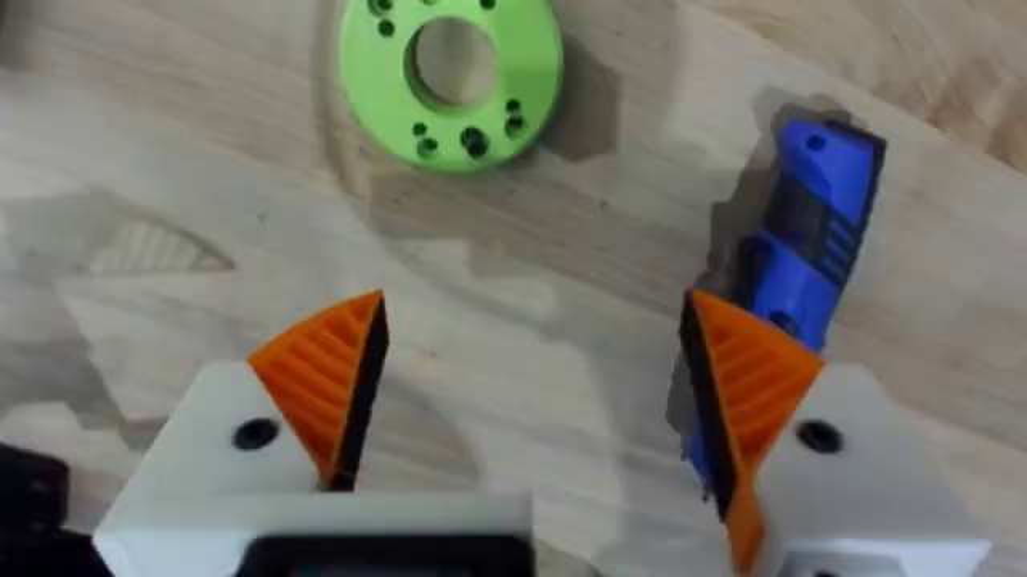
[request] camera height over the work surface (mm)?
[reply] About 261 mm.
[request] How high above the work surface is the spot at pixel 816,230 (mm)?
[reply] About 36 mm.
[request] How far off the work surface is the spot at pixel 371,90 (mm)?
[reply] About 20 mm.
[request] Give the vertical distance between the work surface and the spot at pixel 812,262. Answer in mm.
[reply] About 37 mm.
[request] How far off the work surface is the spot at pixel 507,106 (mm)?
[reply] About 17 mm.
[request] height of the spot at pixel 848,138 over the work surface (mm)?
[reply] About 33 mm.
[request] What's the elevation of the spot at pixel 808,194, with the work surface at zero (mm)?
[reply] About 33 mm.
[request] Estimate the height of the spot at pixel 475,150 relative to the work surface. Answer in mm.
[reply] About 19 mm.
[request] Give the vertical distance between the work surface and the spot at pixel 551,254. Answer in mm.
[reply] About 0 mm.
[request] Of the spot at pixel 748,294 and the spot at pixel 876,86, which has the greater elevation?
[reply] The spot at pixel 748,294.
